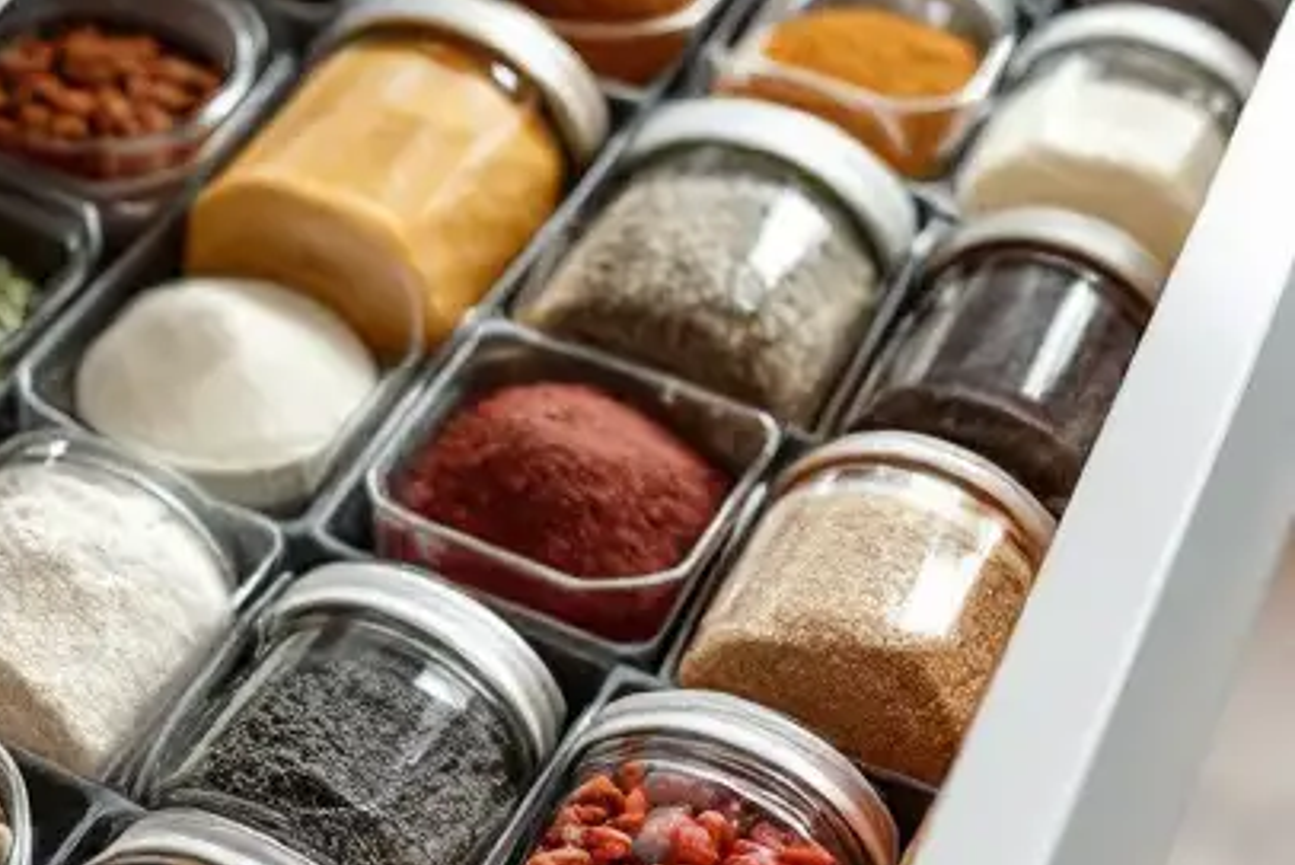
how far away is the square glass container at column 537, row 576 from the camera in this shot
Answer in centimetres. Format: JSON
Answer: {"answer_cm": 104.0}
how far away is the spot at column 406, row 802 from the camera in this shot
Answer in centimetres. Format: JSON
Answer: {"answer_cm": 99.8}
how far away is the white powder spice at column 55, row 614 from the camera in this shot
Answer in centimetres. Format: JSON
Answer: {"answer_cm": 102.0}
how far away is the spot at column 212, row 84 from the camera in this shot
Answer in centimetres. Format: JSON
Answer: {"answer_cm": 118.8}
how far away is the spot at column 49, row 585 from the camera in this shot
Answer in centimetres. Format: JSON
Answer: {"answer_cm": 102.4}
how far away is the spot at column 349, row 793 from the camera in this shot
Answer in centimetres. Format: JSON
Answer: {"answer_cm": 99.3}
